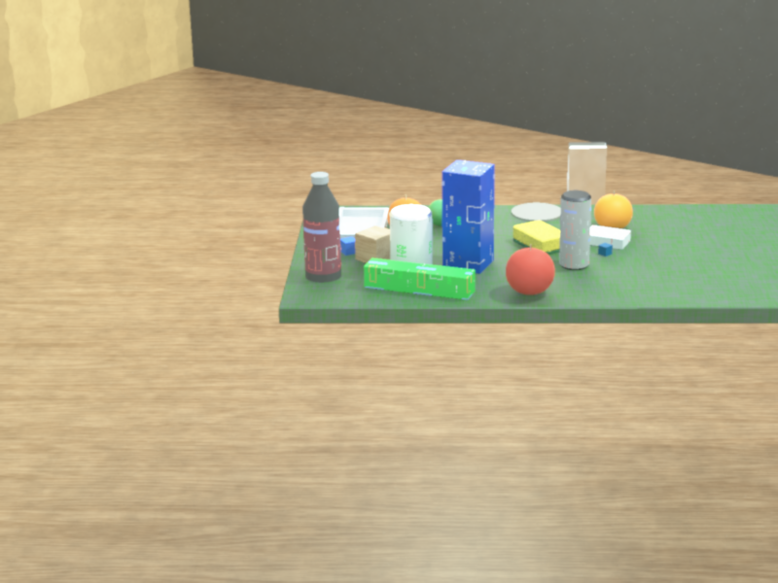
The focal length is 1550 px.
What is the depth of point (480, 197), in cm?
266.9
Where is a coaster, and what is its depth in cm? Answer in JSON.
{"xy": [536, 212], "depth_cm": 300.1}
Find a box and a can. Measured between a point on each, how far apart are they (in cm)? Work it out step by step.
Box: at (468, 215), depth ≈ 268.9 cm
Can: at (411, 234), depth ≈ 268.4 cm
Gap in the image plane ≈ 10.4 cm
Depth gap = 268.9 - 268.4 = 0.5 cm
Total distance = √(gap in the image plane² + depth gap²) = √(10.4² + 0.5²) = 10.4 cm
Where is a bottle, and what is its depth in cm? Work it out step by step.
Pixel: (321, 232)
Edges: (319, 172), (323, 282)
Span in pixels = √((323 - 319)² + (282 - 172)²) = 110 px
Real span ≈ 19.4 cm
Distance from the camera = focal length · real span / span in pixels = 1550 · 19.4 / 110 = 273.4 cm
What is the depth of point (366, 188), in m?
5.19
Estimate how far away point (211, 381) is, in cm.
384.8
